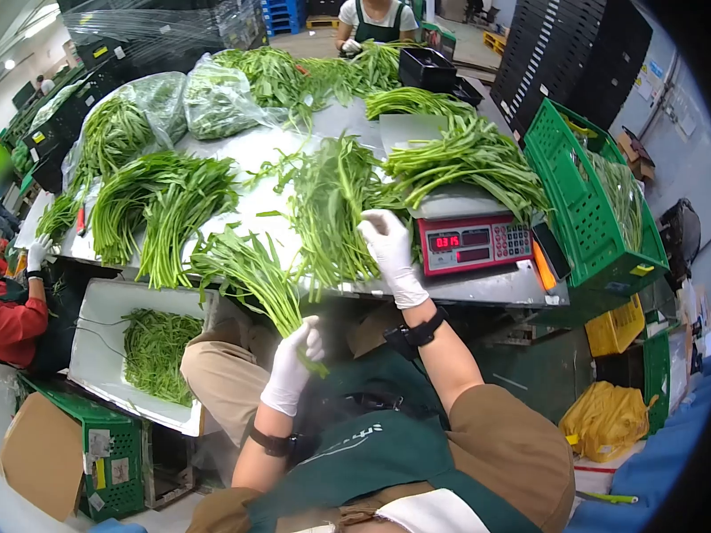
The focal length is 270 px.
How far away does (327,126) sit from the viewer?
75.9 centimetres

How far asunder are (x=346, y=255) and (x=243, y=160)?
421 millimetres

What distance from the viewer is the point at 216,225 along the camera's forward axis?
0.611 metres

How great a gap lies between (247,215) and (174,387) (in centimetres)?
77.8

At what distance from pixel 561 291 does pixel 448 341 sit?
1.412 ft

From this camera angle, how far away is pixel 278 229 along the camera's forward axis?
57.9 centimetres

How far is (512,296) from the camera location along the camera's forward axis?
55.1cm

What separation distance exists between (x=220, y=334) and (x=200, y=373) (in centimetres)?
19.8

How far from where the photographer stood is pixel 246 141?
0.715 metres

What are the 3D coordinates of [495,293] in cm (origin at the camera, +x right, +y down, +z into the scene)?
(31.6, 6.1, 55.2)

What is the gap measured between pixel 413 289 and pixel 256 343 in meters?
0.793

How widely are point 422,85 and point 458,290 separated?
0.706 metres

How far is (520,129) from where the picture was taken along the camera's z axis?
3.740 feet

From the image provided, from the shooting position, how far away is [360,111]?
0.801 m

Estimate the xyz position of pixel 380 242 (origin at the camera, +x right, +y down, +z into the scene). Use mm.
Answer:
(40, -38, 435)

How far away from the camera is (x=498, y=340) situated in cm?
129.9

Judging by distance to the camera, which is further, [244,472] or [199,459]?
[199,459]

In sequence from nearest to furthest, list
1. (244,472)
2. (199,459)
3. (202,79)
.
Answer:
(244,472) → (202,79) → (199,459)

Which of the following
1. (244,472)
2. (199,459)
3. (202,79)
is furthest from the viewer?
(199,459)

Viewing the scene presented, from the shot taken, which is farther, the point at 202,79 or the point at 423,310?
the point at 202,79

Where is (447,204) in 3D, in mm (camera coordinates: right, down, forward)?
(183, -121, 509)

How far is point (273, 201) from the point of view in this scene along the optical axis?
0.614 meters
